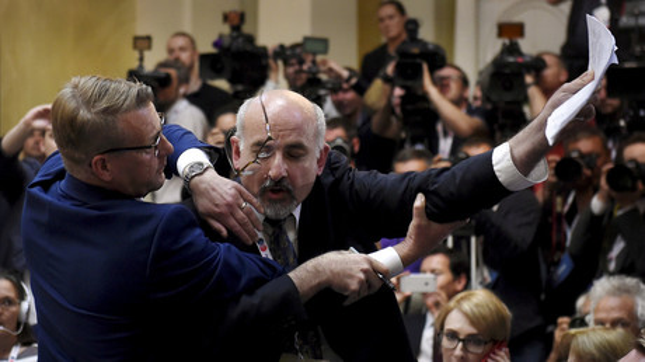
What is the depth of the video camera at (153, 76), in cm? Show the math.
Edges: (134, 35), (161, 90)
True size ≈ 34.6 cm
Apparent size = √((161 - 134)² + (90 - 35)²) = 61 px
Focal length ≈ 1240 px
Distance = focal length · true size / apparent size = 1240 · 34.6 / 61 = 703.3 cm
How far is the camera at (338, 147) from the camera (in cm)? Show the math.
Edges: (328, 142), (352, 154)
True size ≈ 13.0 cm
Apparent size = √((352 - 328)² + (154 - 142)²) = 27 px
Distance = focal length · true size / apparent size = 1240 · 13.0 / 27 = 597.0 cm
